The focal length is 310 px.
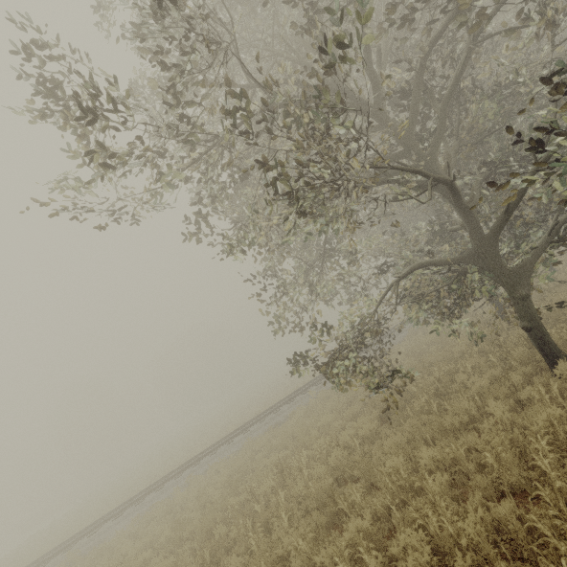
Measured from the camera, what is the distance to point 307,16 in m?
6.22

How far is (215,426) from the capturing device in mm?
30729

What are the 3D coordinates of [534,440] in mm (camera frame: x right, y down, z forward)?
(4069, 2551, 4916)

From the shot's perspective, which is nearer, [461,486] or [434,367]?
[461,486]

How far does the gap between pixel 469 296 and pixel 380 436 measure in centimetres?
470

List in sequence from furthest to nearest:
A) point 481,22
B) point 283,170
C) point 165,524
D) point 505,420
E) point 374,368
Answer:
point 165,524 > point 374,368 > point 505,420 > point 481,22 > point 283,170

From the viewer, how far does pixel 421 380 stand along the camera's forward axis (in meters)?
9.94

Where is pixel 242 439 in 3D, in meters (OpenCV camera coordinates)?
(-2.35, 9.01, 17.35)

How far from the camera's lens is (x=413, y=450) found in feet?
22.7

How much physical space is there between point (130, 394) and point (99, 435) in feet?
69.9

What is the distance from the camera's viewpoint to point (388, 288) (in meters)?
8.99

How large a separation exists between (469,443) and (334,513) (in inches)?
127

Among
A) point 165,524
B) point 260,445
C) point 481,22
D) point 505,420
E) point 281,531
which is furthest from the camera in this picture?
point 260,445

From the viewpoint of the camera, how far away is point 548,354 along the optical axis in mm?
6897

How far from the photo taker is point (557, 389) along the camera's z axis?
601 cm

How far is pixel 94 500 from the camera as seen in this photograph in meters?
29.9

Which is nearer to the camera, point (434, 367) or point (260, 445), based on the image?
point (434, 367)

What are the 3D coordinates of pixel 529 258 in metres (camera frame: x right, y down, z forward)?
(5.76, -0.57, 7.25)

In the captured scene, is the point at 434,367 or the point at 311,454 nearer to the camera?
the point at 311,454

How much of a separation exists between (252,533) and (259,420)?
37.9ft

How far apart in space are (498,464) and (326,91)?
6.50m
